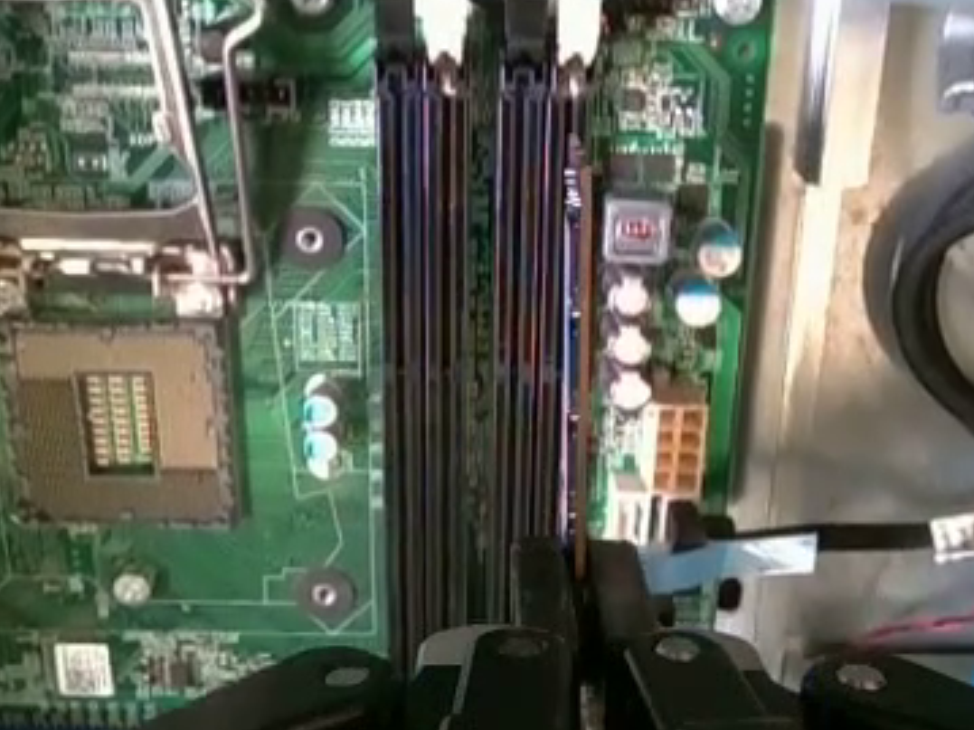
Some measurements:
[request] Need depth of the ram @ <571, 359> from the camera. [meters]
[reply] 0.190 meters
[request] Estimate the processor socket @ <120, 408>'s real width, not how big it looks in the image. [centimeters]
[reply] 4.0 centimeters
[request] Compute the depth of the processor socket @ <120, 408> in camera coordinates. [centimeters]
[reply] 20.2 centimeters
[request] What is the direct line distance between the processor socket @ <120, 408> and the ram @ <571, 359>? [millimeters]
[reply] 86 millimeters
